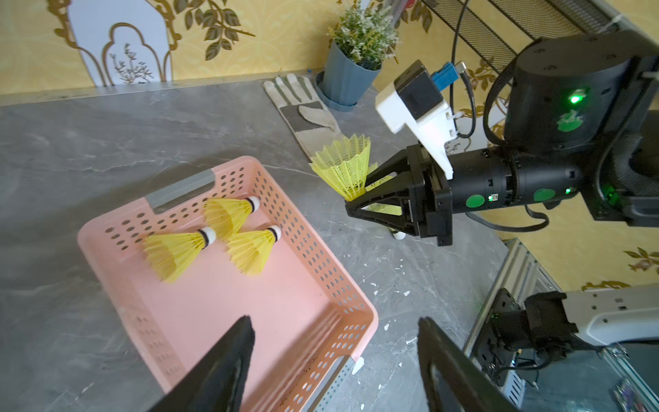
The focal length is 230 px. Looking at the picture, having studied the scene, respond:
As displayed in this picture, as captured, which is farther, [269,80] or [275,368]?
[269,80]

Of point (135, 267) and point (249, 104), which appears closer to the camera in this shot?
point (135, 267)

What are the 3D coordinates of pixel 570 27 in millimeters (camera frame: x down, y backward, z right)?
(-323, -461, 482)

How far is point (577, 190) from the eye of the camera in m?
0.18

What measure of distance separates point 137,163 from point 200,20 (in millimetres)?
278

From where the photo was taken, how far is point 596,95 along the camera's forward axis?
0.14 m

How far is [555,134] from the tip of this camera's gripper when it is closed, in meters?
0.20

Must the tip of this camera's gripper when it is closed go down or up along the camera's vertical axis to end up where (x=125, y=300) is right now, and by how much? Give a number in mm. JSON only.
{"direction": "down", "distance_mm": 44}

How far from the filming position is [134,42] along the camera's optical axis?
0.39 meters

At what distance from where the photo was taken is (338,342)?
323mm

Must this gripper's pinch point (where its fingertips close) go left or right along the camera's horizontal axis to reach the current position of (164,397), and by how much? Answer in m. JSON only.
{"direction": "left", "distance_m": 0.044}

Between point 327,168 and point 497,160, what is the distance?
152 millimetres

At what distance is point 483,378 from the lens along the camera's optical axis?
0.203 ft

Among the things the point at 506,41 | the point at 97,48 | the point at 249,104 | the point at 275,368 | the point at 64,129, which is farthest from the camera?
the point at 506,41

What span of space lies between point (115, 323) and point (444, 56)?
0.87 m

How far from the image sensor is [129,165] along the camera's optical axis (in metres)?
0.35

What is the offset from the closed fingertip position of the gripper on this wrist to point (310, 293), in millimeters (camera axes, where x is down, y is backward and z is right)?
(91, -274, -34)

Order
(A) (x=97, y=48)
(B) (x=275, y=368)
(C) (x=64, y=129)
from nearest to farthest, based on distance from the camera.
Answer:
(B) (x=275, y=368) → (C) (x=64, y=129) → (A) (x=97, y=48)

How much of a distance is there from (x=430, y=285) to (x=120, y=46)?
0.70 m

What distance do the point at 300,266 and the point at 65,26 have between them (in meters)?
0.48

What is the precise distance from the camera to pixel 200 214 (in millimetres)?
352

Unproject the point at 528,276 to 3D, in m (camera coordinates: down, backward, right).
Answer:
(0.195, -0.617, 0.531)

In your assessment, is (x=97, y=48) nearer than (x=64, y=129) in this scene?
No

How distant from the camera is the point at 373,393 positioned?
34.1 cm

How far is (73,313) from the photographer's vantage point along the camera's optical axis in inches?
10.14

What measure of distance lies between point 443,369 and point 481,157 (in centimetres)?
18.7

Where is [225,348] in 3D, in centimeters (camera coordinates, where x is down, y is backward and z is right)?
(4.7, -7.6, -3.5)
